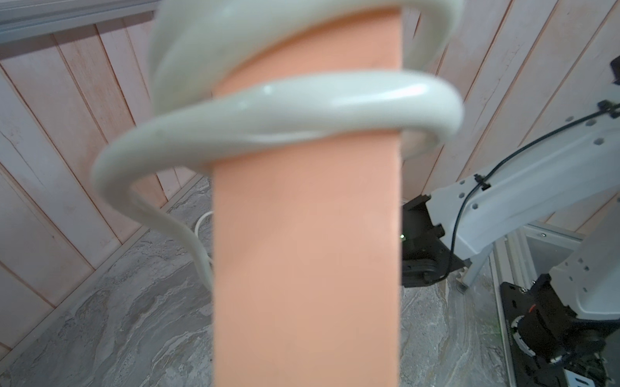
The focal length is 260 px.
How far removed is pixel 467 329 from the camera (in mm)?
462

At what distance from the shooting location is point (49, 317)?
41.8cm

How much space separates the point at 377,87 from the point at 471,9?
23.38 inches

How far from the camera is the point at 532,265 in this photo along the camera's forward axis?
1.854 feet

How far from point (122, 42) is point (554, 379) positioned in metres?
0.865

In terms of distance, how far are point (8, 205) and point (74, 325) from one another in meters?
0.199

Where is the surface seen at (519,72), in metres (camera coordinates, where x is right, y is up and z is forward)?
(0.400, 0.217, 0.511)

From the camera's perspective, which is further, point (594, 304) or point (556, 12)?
point (556, 12)

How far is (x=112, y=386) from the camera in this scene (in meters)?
0.359

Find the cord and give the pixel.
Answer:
[299, 104]

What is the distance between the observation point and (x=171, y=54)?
5.2 centimetres

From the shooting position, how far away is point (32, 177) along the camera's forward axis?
36.5 cm

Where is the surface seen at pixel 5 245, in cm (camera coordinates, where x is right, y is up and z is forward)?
(-42.3, -6.8, 34.9)

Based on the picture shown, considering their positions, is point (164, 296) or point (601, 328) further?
point (164, 296)

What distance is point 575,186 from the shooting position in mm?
232

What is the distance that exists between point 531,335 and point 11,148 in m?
0.805

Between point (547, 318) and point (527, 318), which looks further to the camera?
point (527, 318)

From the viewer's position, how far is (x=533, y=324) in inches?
16.57
